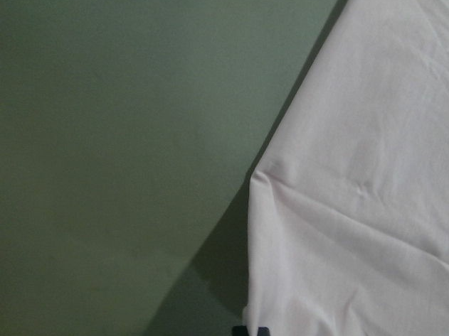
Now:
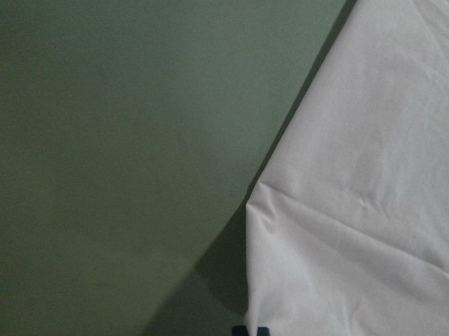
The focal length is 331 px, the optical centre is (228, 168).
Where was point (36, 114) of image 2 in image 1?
[31, 115]
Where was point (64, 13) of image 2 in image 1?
[60, 14]
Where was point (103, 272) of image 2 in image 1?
[98, 275]
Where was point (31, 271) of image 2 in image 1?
[25, 273]
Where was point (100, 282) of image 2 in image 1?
[95, 285]
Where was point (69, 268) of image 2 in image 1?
[63, 270]
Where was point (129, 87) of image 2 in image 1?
[125, 88]
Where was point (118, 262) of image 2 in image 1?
[113, 265]
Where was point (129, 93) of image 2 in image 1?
[125, 94]
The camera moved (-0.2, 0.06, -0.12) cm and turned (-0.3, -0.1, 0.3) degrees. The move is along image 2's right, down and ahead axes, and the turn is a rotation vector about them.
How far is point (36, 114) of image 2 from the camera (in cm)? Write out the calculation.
Same point in image 1: (31, 115)
Lens distortion: small
With the camera's turn undone = (31, 115) rotated by (0.3, 0.1, -0.3) degrees = (31, 114)
Parallax in x = 31 - 36 = -5 px, too small to triangulate
Depth ≈ 19.6 cm
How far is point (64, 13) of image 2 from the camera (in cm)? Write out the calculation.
Same point in image 1: (60, 14)
Lens distortion: small
With the camera's turn undone = (60, 14) rotated by (0.3, 0.1, -0.3) degrees = (60, 13)
Parallax in x = 60 - 64 = -4 px, too small to triangulate
Depth ≈ 20.0 cm
